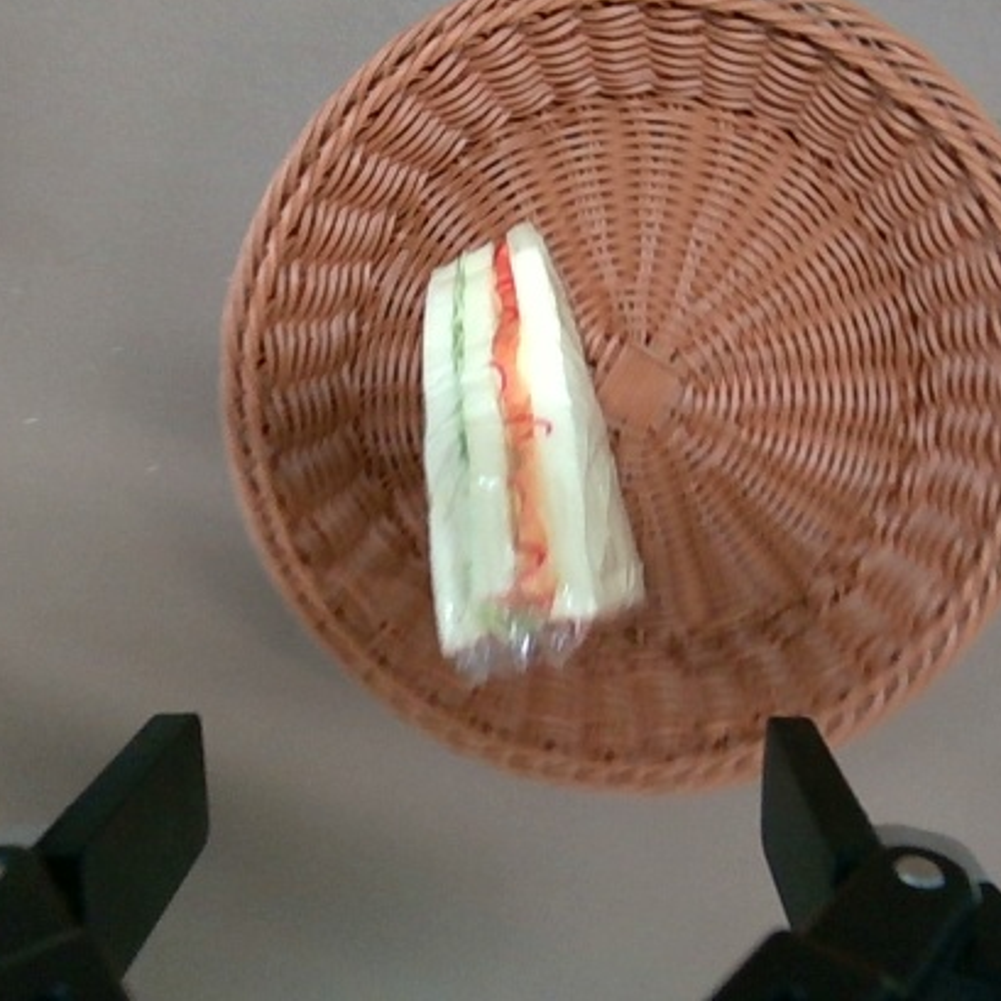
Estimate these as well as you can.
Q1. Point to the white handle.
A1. Not in this picture.

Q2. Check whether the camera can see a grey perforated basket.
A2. No.

